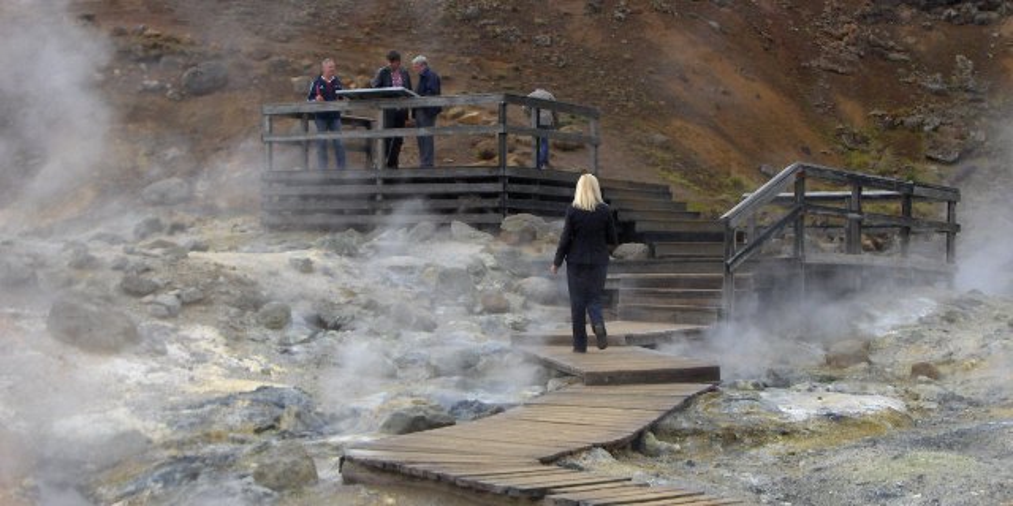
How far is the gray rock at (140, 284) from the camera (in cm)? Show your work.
Edges: (120, 282), (160, 288)
True span ≈ 29.9 cm
Apparent span = √((160 - 120)² + (288 - 282)²) = 40 px
Focal length ≈ 1300 px
Depth = focal length × true span / apparent span = 1300 × 29.9 / 40 = 971.8 cm
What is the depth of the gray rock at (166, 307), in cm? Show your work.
Edges: (146, 305), (182, 305)
True span ≈ 25.4 cm
Apparent span = 182 - 146 = 36 px
Depth = focal length × true span / apparent span = 1300 × 25.4 / 36 = 917.2 cm
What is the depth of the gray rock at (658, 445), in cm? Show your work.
Edges: (641, 433), (677, 451)
True span ≈ 20.6 cm
Apparent span = √((677 - 641)² + (451 - 433)²) = 40 px
Depth = focal length × true span / apparent span = 1300 × 20.6 / 40 = 669.5 cm
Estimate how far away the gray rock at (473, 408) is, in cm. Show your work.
Edges: (448, 412), (505, 405)
True span ≈ 34.1 cm
Apparent span = √((505 - 448)² + (412 - 405)²) = 57 px
Depth = focal length × true span / apparent span = 1300 × 34.1 / 57 = 777.7 cm
